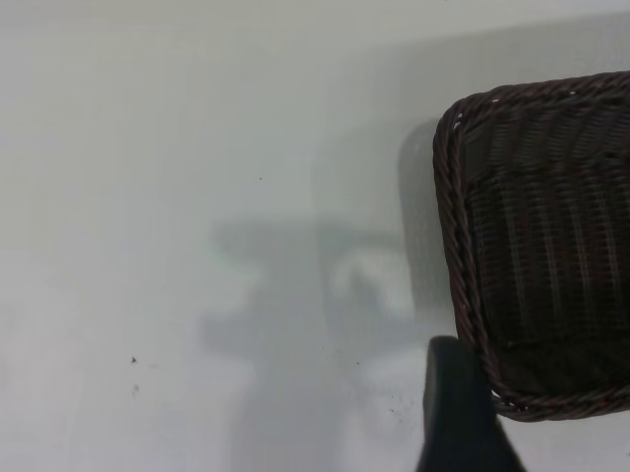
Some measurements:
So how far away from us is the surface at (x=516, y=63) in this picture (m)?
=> 0.481 metres from the camera.
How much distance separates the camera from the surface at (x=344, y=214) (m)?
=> Estimated at 0.471 metres.
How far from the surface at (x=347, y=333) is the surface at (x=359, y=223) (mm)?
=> It's about 85 millimetres.
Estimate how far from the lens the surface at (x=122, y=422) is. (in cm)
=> Roughly 45.9 centimetres from the viewpoint.
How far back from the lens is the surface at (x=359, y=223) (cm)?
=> Maybe 47.1 centimetres.
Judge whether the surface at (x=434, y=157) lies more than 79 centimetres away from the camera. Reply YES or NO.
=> NO
